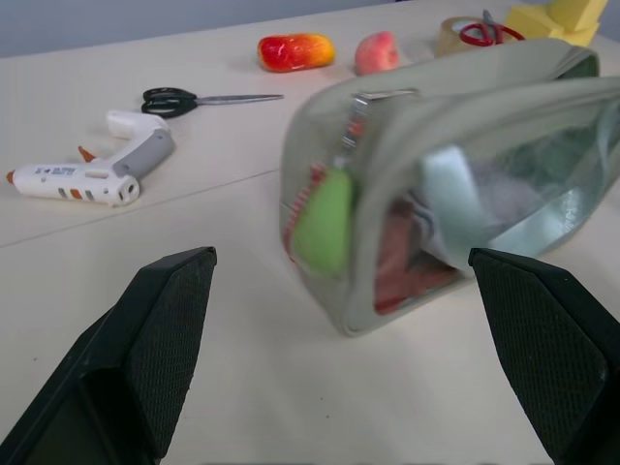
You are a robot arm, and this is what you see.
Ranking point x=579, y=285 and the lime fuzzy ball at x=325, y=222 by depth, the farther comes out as the lime fuzzy ball at x=325, y=222.
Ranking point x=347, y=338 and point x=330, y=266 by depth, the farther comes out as point x=347, y=338.
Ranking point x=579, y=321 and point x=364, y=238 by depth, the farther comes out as point x=364, y=238.
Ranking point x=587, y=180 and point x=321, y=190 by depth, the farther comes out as point x=587, y=180.
